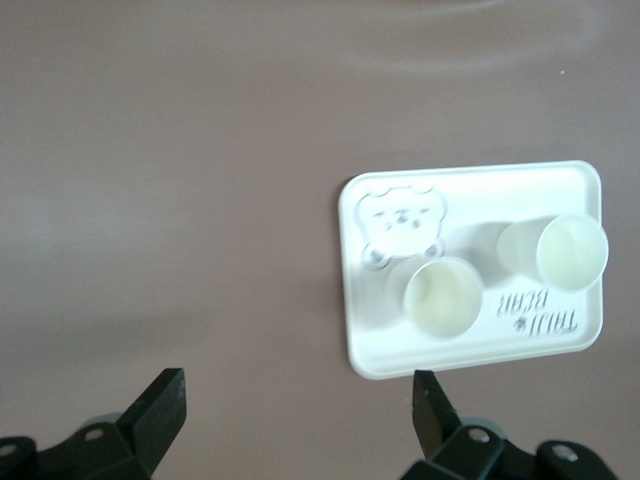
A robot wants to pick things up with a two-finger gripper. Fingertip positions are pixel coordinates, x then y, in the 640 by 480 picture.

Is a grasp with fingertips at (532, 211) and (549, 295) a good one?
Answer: Yes

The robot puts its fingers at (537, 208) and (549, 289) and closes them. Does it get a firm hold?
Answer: Yes

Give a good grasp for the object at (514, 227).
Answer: [[536, 290], [548, 207]]

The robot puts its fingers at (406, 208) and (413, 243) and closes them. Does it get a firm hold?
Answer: No

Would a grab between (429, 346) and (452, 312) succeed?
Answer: No

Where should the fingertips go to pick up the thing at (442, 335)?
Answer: [[419, 257], [422, 337]]

